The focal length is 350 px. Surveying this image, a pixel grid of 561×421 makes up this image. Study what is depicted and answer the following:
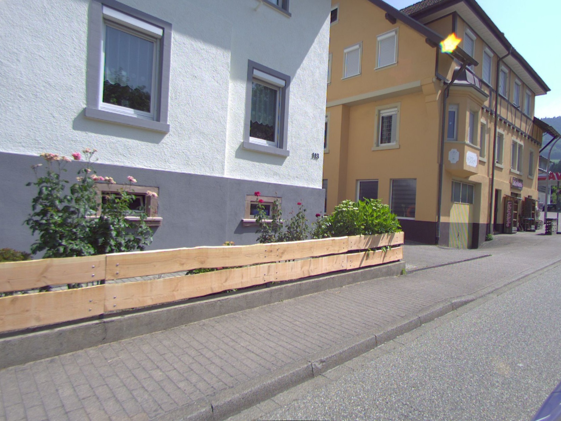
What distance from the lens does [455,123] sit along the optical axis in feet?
42.4

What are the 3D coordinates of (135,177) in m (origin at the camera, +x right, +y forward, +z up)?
(-2.31, 5.68, 0.51)

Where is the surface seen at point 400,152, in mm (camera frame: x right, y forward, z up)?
(4823, 13733, 2243)

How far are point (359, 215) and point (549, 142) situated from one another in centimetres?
2262

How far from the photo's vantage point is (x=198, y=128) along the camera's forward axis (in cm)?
640

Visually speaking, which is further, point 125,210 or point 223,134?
point 223,134

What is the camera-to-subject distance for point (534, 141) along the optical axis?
20.7m

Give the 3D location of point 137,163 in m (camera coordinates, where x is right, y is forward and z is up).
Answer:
(-2.32, 5.75, 0.73)

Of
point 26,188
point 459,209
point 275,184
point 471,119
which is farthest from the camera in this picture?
point 459,209

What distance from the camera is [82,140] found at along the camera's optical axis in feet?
17.2

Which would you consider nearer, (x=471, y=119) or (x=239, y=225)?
(x=239, y=225)

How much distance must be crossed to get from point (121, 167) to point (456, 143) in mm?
11863

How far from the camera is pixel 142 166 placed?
5.75 meters

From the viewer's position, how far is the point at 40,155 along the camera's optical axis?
16.0 feet

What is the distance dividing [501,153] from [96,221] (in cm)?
1911

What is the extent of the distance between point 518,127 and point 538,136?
13.3 feet

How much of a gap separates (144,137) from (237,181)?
1.99m

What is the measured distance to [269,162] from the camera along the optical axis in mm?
7734

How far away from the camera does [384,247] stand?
21.6 feet

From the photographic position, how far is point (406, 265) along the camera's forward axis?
7966 millimetres

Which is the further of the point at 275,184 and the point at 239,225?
the point at 275,184

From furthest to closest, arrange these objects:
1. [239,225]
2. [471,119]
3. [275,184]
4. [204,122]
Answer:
[471,119] → [275,184] → [239,225] → [204,122]

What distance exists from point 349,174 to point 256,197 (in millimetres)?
9043
